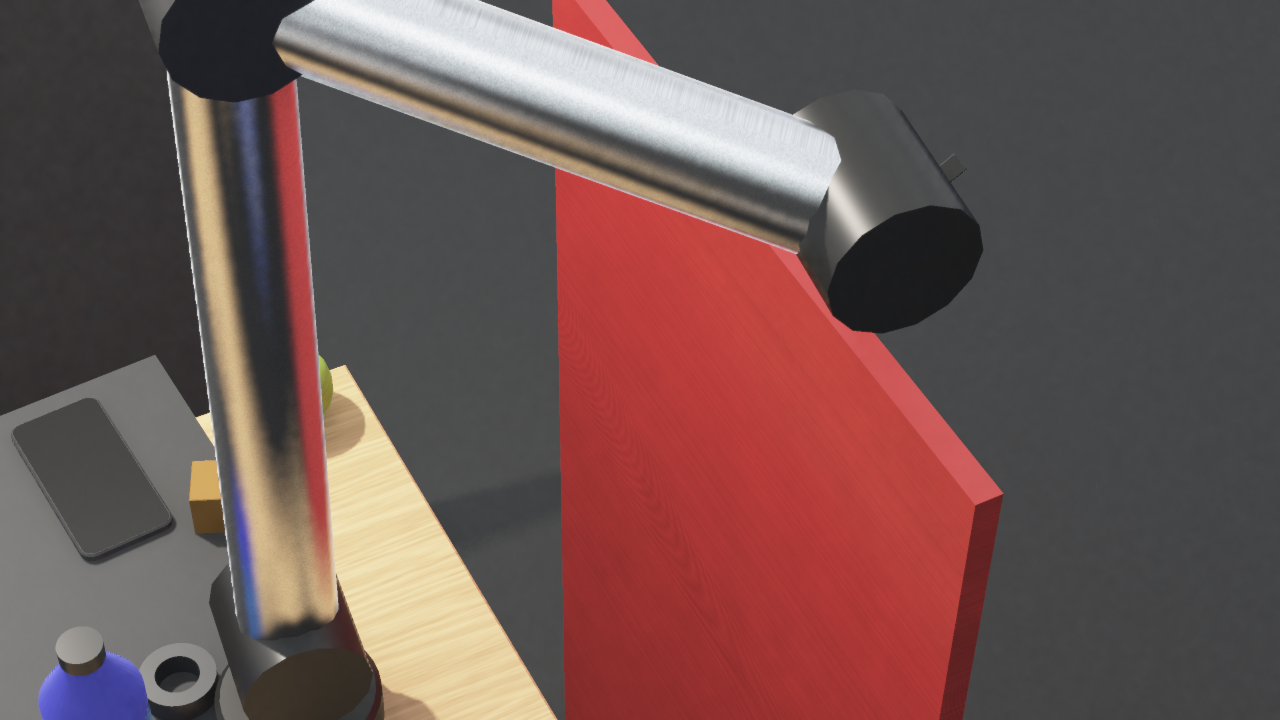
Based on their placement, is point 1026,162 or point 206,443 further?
point 1026,162

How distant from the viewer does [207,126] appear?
1324 millimetres

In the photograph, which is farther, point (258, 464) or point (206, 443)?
point (206, 443)

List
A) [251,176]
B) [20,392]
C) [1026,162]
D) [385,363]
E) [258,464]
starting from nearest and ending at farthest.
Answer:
[251,176]
[258,464]
[20,392]
[385,363]
[1026,162]

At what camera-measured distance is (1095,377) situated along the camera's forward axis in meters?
2.871

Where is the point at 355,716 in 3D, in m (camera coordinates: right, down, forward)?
(-0.197, 0.247, 1.723)

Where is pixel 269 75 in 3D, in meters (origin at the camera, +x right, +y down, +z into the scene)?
(-0.192, -0.147, 1.287)

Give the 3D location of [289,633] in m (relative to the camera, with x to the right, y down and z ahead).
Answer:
(-0.230, 0.180, 1.636)

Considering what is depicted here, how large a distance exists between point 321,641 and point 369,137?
158.0 cm

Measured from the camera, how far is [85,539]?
186.3cm

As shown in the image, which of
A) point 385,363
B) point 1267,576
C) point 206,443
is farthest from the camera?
point 385,363

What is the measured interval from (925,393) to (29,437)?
1.218 metres

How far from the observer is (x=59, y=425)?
1.942 meters

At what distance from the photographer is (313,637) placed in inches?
64.53

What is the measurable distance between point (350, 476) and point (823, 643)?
0.394 meters

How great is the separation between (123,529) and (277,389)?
17.68 inches

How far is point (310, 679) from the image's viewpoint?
165.4 cm

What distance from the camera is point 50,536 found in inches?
73.84

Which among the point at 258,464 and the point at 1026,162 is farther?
the point at 1026,162

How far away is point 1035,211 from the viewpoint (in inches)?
120.59

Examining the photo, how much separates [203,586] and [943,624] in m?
0.576

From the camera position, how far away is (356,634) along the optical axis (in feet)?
5.495

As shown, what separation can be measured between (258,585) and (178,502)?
0.318 meters
